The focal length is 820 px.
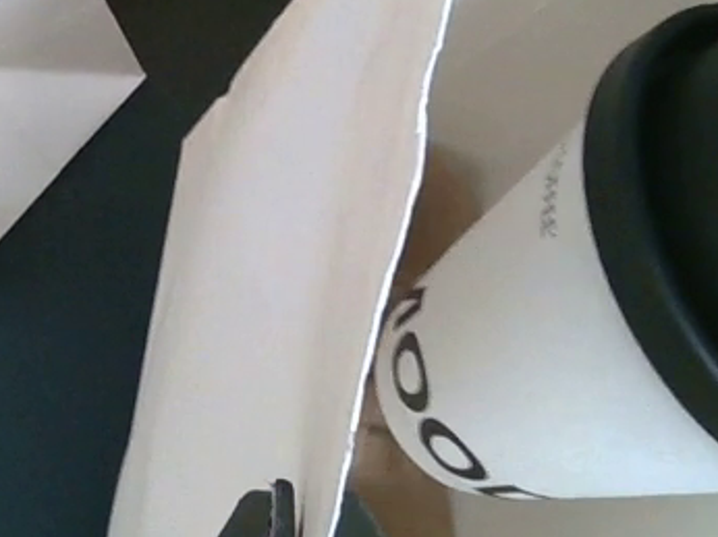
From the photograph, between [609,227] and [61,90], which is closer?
[609,227]

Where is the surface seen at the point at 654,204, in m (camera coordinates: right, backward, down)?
(0.044, -0.125, -0.010)

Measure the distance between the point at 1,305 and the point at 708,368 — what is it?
0.358m

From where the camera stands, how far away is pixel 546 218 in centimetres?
14.6

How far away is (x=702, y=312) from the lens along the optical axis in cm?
12.0

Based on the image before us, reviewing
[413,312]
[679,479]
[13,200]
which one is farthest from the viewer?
[13,200]

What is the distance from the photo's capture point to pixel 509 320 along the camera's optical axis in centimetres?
15.8

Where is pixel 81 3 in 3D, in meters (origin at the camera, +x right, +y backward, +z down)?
(-0.131, -0.374, -0.126)

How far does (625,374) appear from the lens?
0.134m

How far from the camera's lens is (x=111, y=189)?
16.59 inches

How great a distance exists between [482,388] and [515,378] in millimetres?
12

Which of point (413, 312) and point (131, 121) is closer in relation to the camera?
point (413, 312)

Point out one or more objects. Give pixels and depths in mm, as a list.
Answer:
- takeout coffee (542, 372): 153 mm

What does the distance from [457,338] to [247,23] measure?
0.342m

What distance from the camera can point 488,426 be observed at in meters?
0.175

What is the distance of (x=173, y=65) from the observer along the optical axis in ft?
1.496

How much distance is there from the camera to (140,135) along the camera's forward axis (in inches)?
17.14

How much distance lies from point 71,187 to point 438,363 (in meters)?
0.297
